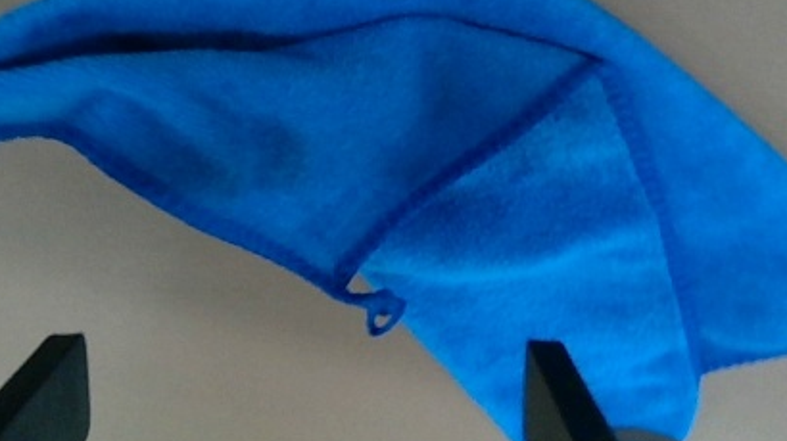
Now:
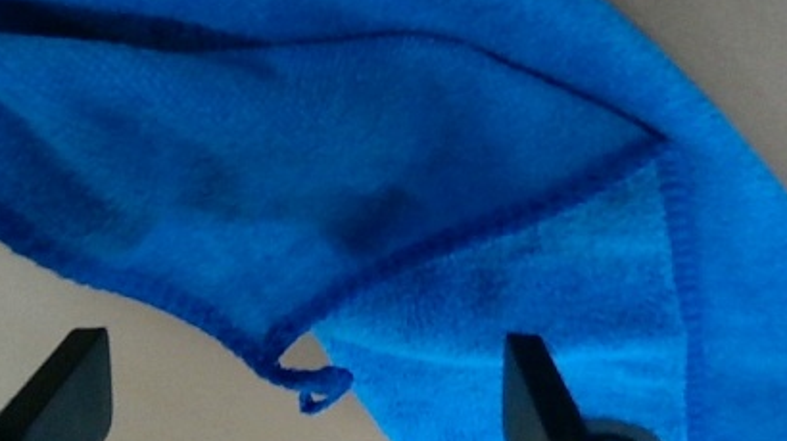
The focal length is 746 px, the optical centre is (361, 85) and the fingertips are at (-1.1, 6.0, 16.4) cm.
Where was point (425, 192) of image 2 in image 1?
[436, 136]
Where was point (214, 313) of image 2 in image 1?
[293, 255]
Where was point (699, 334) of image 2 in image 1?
[667, 215]
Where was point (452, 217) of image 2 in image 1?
[459, 149]
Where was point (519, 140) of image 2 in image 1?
[495, 79]
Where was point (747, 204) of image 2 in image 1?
[675, 101]
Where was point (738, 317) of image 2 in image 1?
[691, 195]
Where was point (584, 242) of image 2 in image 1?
[563, 156]
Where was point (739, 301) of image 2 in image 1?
[689, 182]
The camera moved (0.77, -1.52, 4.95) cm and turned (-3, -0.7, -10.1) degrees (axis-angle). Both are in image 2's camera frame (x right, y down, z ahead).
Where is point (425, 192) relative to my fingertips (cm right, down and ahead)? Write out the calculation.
Match in image 1: (436, 136)
Lens distortion: small
With the camera's turn undone = (436, 136) rotated by (3, 0.7, 10.1) degrees = (438, 110)
Shift in y = 110 - 192 = -82 px
Pixels from centre = 110 - 85 = 25 px
Depth = (focal length * move down - pixels from centre * move ahead) / shift = (746 * (-1.52) - 25 * 4.95) / (-82) = (-1133.92 - 123.75) / (-82) = -1257.67 / (-82) = 15.3 cm
Right of the camera = (x - centre x) * depth / focal length = (425 - 361) * 15.3 / 746 = 1.3 cm
Down from the camera = (y - centre y) * depth / focal length = (192 - 85) * 15.3 / 746 = 2.2 cm
Offset = (right, down, depth) - fingertips = (1.3, 2.2, 15.3) - (-1.1, 6.0, 16.4) = (2.4, -3.8, -1.1) cm
If I closed now, would that point be between the fingertips? no
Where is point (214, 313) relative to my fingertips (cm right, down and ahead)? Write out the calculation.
Match in image 1: (293, 255)
Lens distortion: small
With the camera's turn undone = (293, 255) rotated by (3, 0.7, 10.1) degrees = (278, 201)
Shift in y = 201 - 313 = -112 px
Pixels from centre = 201 - 85 = 116 px
Depth = (focal length * move down - pixels from centre * move ahead) / shift = (746 * (-1.52) - 116 * 4.95) / (-112) = (-1133.92 - 574.2) / (-112) = -1708.12 / (-112) = 15.3 cm
Right of the camera = (x - centre x) * depth / focal length = (214 - 361) * 15.3 / 746 = -3.0 cm
Down from the camera = (y - centre y) * depth / focal length = (313 - 85) * 15.3 / 746 = 4.7 cm
Offset = (right, down, depth) - fingertips = (-3.0, 4.7, 15.3) - (-1.1, 6.0, 16.4) = (-1.9, -1.3, -1.1) cm
If I closed now, would that point be between the fingertips? maybe
